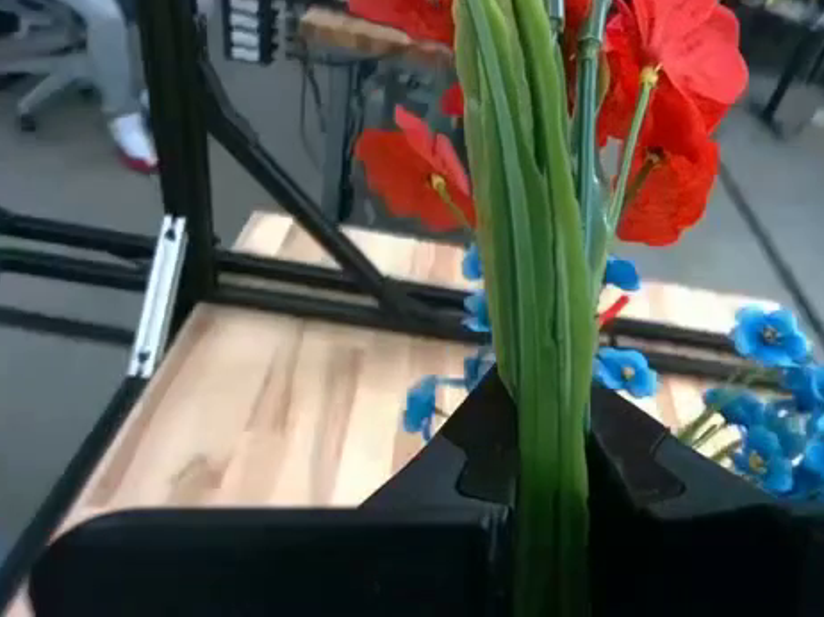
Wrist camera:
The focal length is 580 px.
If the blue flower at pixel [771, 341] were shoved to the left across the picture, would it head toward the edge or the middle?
The middle
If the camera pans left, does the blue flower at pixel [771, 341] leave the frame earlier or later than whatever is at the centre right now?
Earlier
